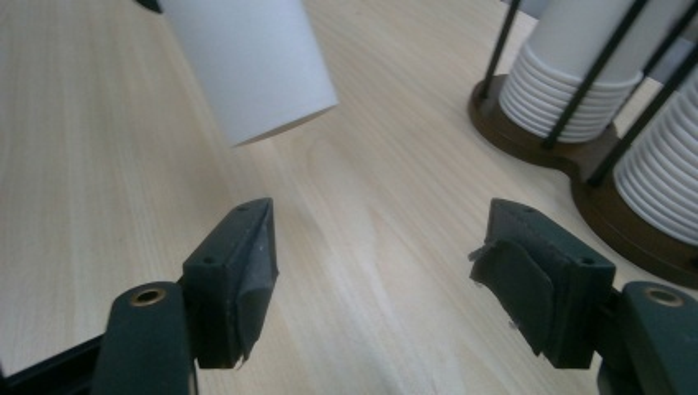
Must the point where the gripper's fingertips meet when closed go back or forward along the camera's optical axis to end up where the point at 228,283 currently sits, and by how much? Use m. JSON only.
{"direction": "back", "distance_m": 0.048}

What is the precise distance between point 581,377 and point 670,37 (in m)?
0.196

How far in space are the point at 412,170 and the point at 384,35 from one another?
7.74 inches

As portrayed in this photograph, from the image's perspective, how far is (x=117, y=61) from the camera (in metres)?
0.291

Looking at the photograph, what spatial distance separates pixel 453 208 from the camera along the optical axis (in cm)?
21.2

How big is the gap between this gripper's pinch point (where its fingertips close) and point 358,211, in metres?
0.092

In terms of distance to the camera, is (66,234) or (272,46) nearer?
(272,46)

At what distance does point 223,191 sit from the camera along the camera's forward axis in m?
0.207

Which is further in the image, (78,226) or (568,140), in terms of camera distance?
(568,140)

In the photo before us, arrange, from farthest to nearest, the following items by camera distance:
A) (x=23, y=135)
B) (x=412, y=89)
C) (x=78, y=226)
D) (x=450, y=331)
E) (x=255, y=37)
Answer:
(x=412, y=89)
(x=23, y=135)
(x=78, y=226)
(x=450, y=331)
(x=255, y=37)

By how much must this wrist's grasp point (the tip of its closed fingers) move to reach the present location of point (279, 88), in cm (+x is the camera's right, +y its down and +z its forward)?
(-3.5, -4.8, 2.4)

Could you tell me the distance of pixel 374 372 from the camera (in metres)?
0.148

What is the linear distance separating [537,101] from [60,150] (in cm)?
30.4

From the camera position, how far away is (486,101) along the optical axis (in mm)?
271

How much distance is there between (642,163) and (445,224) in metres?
0.114

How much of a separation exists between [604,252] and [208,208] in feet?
0.727

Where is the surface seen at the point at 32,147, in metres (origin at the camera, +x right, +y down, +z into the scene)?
(-0.196, -0.031, 0.220)

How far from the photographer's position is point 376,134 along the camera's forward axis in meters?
0.253

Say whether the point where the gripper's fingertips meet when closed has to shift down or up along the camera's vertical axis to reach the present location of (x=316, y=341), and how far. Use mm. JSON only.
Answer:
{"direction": "down", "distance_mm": 56}

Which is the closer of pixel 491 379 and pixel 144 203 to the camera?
pixel 491 379

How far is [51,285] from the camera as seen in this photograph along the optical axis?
6.39 inches

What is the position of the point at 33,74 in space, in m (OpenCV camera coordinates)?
(-0.240, -0.093, 0.271)

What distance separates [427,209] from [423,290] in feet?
0.173

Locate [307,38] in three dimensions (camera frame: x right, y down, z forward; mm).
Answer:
(-17, -64, 143)

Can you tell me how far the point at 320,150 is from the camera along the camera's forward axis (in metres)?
0.237

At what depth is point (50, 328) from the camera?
0.150 metres

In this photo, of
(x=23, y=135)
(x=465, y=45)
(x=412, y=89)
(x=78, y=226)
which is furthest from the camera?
(x=465, y=45)
